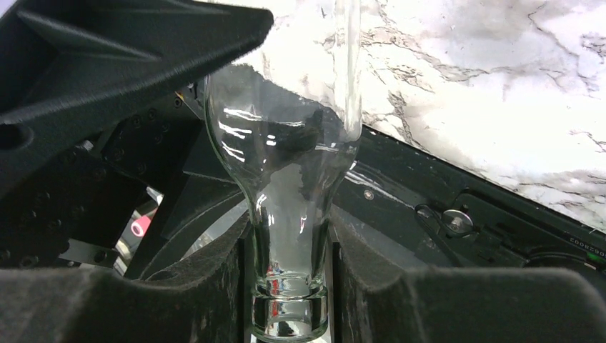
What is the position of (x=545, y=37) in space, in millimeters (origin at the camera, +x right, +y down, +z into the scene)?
(149, -84, 189)

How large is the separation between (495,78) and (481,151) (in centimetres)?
5.9

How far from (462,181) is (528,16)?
132mm

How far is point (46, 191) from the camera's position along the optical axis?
0.122m

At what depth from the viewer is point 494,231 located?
0.268 m

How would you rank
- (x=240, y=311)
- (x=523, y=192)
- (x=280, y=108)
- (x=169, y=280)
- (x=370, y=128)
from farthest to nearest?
(x=370, y=128)
(x=523, y=192)
(x=280, y=108)
(x=240, y=311)
(x=169, y=280)

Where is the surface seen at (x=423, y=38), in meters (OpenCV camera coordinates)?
(0.091, -0.104, 0.236)

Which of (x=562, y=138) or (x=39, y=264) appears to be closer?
(x=39, y=264)

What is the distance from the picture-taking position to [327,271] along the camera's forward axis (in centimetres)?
10.8

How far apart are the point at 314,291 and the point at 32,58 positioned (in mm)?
122

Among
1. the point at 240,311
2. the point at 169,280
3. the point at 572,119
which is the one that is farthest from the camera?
the point at 572,119

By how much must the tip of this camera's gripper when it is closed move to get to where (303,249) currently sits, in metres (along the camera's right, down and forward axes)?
(0.005, 0.010, -0.032)

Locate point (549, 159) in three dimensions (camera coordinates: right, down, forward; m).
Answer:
(0.175, -0.010, 0.219)

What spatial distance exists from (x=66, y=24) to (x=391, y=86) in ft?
0.770

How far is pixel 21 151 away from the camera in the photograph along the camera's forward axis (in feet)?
0.291

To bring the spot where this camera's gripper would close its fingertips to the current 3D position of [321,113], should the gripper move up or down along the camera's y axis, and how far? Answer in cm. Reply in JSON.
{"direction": "up", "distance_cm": 4.1}

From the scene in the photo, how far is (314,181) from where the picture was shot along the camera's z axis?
0.377ft

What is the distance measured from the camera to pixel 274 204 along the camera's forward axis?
116mm

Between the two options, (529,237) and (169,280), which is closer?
(169,280)

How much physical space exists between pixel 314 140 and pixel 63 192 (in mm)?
107

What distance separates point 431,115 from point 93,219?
248 millimetres

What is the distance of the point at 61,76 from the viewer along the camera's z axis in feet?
0.310

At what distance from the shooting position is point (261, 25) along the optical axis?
0.092 m

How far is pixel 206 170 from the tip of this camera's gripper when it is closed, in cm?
5.7

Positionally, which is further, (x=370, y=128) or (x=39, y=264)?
(x=370, y=128)

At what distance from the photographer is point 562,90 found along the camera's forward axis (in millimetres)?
196

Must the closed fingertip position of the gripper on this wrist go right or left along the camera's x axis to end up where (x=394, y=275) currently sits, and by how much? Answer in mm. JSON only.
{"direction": "right", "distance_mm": 25}
